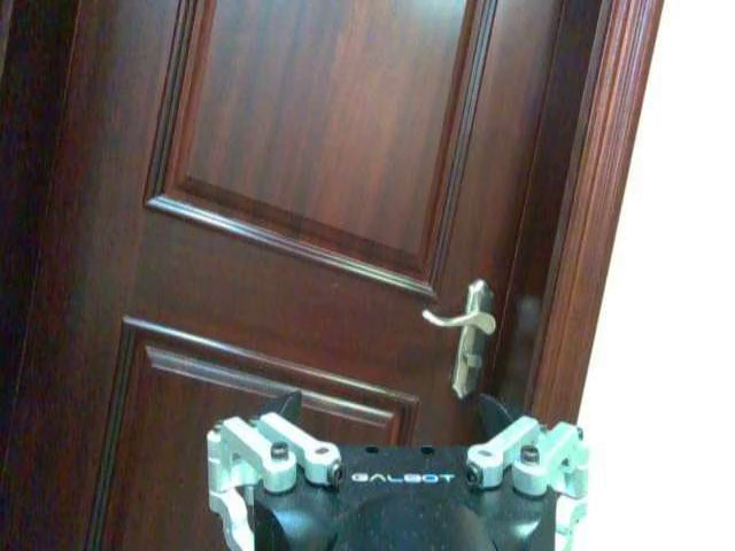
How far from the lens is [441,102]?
59.0 cm

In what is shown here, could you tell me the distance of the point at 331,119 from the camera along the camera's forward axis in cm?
56.2

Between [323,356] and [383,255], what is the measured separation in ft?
0.489

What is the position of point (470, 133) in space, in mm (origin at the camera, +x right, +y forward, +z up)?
(156, 599, 177)

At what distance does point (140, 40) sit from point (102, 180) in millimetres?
154

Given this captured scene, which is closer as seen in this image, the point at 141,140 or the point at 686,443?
the point at 141,140

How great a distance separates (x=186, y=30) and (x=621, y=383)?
74.2cm

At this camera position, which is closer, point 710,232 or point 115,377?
point 115,377

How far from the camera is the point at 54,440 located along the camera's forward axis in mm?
515

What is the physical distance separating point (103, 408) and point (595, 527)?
729mm

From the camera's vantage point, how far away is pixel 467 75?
59.5cm

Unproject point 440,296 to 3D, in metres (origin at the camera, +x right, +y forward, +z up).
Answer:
(0.108, 0.603, -0.019)

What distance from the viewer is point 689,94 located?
0.553 m

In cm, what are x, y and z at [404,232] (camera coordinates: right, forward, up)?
(4.9, 58.8, 5.7)

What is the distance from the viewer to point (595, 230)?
0.514 meters

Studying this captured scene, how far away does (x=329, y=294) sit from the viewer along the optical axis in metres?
0.570

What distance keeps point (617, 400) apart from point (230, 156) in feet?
2.080

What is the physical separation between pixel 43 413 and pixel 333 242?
17.29 inches

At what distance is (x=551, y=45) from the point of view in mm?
609

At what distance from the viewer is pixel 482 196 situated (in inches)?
23.91
